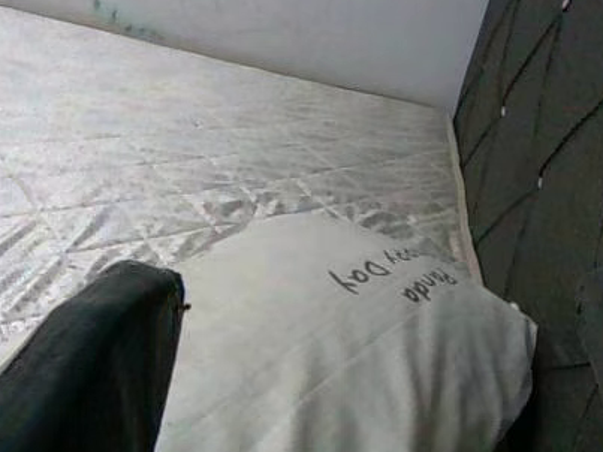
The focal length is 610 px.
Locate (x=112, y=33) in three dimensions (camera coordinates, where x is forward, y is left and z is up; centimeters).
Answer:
(133.3, 39.8, 40.8)

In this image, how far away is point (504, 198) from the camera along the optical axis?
732 millimetres

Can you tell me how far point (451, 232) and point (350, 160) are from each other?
0.228 meters

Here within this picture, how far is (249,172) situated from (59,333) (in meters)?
0.847

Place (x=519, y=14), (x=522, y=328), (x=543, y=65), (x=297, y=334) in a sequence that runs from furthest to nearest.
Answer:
(x=519, y=14), (x=543, y=65), (x=522, y=328), (x=297, y=334)

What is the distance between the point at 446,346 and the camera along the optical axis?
43.8cm

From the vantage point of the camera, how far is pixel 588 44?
58.2 centimetres

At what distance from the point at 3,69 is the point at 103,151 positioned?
335 millimetres

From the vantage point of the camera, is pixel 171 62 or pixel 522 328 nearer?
pixel 522 328

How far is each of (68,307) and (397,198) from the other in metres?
0.861

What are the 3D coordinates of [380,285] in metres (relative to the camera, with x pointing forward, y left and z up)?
(0.463, -0.061, -0.045)

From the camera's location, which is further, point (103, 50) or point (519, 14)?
point (103, 50)

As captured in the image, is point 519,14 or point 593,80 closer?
point 593,80

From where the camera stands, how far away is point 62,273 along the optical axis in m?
0.656

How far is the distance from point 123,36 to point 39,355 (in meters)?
1.367

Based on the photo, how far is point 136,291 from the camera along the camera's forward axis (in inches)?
3.32

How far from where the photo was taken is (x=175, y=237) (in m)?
0.745

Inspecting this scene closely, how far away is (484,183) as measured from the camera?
85.8 centimetres

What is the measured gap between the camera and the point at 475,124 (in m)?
1.020

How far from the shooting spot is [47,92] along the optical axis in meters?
1.033

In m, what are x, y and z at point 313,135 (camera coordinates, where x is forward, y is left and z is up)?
(1.067, -0.023, 0.157)

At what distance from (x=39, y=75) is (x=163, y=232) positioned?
519 millimetres

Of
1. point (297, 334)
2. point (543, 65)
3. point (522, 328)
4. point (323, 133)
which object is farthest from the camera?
point (323, 133)
